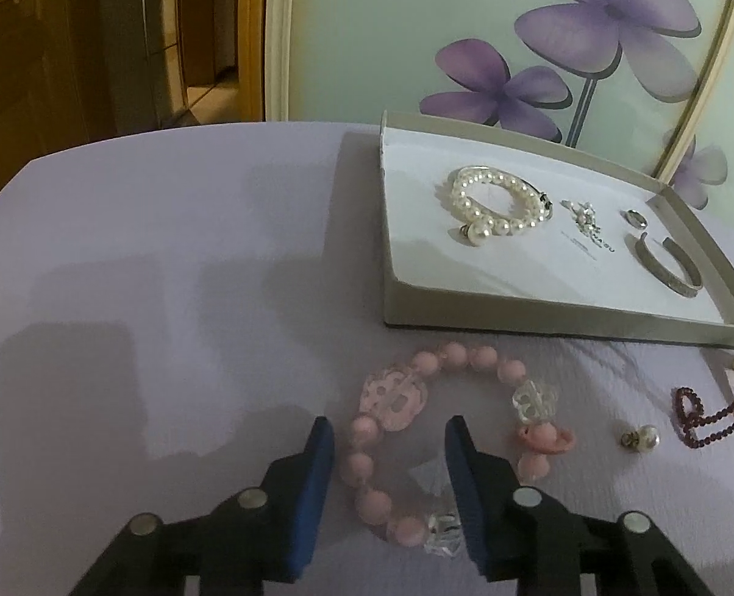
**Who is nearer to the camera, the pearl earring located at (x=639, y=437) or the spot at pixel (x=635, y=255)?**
the pearl earring located at (x=639, y=437)

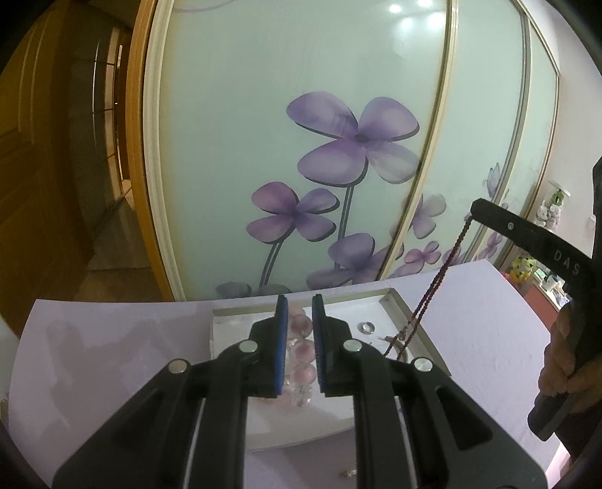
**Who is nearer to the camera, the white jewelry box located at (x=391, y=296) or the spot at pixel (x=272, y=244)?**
the white jewelry box located at (x=391, y=296)

